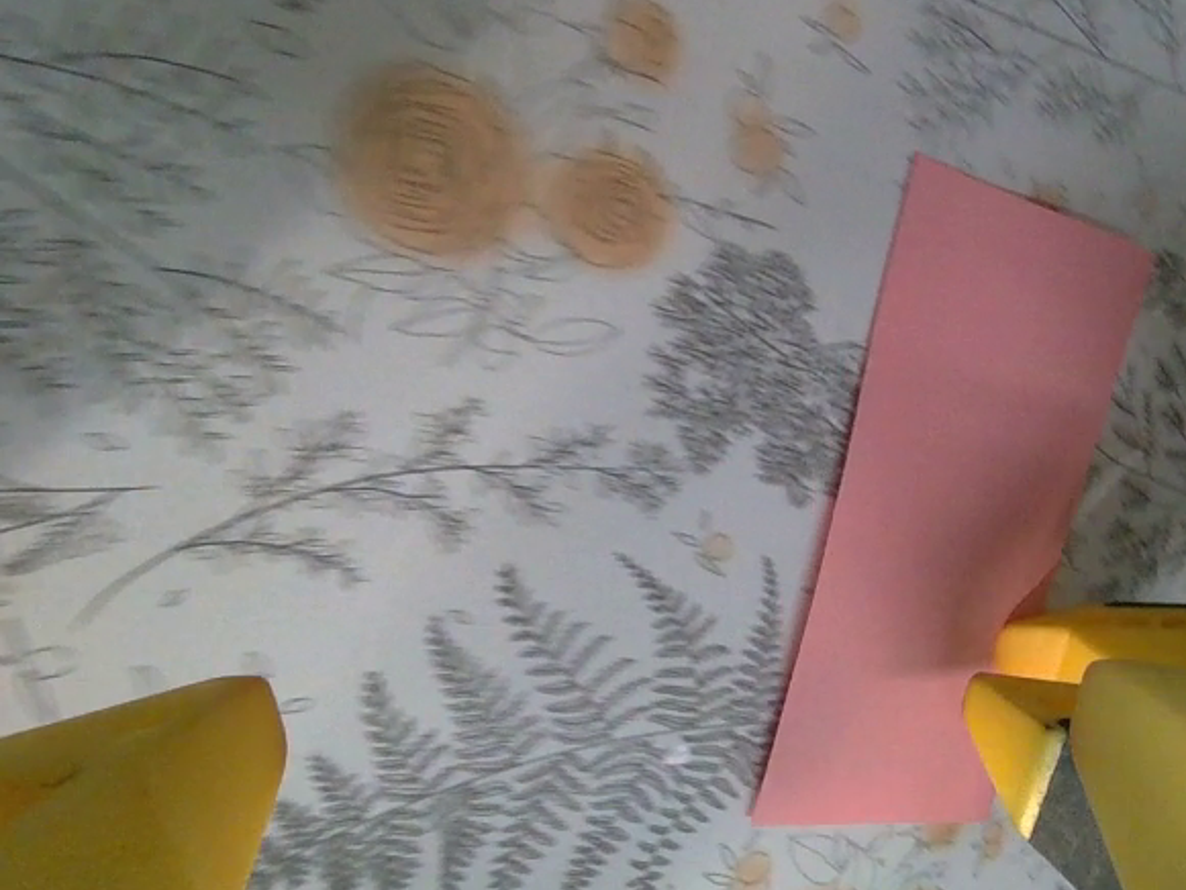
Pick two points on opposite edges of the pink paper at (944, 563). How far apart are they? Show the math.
Real size: about 19.7 cm
Endpoints: (880, 821), (1034, 205)
Apparent size = sqrt((1034 - 880)^2 + (821 - 205)^2) = 635 px
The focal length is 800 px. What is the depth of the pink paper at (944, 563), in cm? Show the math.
Depth = focal length * real size / apparent size = 800 * 19.7 / 635 = 24.8 cm
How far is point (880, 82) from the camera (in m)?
0.213
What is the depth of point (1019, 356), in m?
0.247
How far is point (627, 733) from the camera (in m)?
0.207
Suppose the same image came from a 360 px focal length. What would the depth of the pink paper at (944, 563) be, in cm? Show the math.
Depth = focal length * real size / apparent size = 360 * 19.7 / 635 = 11.2 cm
